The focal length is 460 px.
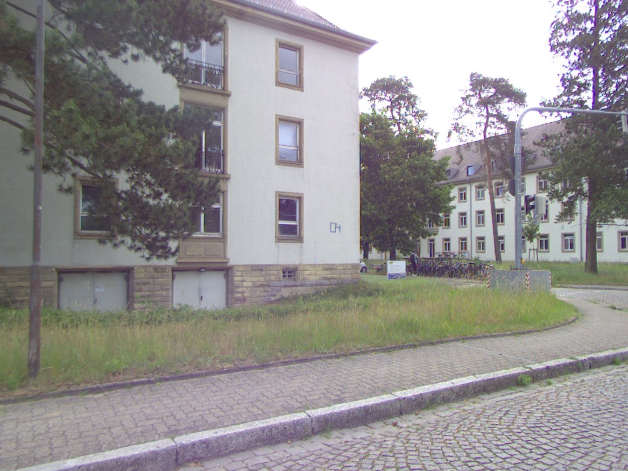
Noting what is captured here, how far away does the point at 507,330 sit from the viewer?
859cm

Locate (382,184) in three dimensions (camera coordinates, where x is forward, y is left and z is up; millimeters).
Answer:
(38285, -5566, 4047)

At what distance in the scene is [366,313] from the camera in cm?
920

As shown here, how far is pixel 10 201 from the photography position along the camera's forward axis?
15.4 meters

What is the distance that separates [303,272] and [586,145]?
59.6 ft

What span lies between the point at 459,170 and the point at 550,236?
1724 cm

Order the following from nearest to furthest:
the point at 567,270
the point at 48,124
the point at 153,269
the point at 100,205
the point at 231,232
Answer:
the point at 48,124
the point at 100,205
the point at 153,269
the point at 231,232
the point at 567,270

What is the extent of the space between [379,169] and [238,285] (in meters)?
18.4

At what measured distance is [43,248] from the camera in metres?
15.9

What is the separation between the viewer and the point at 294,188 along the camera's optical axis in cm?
2176

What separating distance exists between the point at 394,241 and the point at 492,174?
106 ft

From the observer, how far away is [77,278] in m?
16.8

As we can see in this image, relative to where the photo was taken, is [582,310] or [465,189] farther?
[465,189]

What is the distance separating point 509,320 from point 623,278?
19708mm

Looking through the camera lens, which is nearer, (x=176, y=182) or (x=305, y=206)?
(x=176, y=182)

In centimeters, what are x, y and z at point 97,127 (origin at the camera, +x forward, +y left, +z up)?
(890, 429, 204)

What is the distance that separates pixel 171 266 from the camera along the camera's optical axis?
740 inches

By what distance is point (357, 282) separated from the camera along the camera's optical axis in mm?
21719

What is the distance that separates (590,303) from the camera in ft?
47.0

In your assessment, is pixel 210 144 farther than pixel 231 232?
Yes

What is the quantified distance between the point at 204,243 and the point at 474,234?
53.7 m

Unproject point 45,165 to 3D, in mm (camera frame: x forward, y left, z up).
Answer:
(8535, 5120, 1288)

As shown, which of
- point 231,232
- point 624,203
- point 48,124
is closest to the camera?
point 48,124
